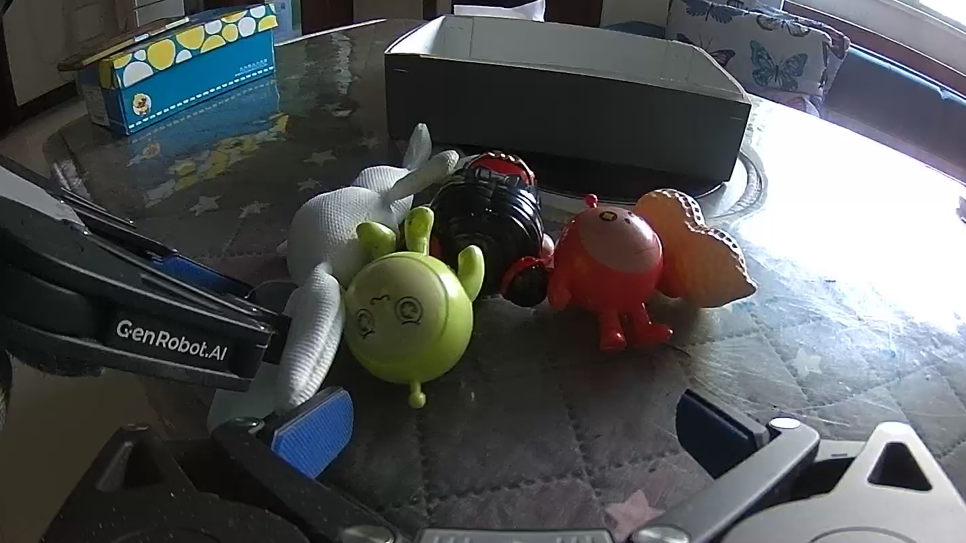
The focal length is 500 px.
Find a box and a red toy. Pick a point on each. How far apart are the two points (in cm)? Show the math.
Box: pixel (486, 82), depth ≈ 36.1 cm
Red toy: pixel (606, 261), depth ≈ 21.1 cm
Difference across the image ≈ 15.0 cm
Depth difference = 36.1 - 21.1 = 15.0 cm
Distance = √(difference across the image² + depth difference²) = √(15.0² + 15.0²) = 21.2 cm
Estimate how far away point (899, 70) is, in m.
1.36
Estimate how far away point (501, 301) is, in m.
0.24
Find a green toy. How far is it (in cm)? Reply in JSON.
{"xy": [407, 307], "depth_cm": 16.5}
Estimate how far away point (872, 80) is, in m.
1.42
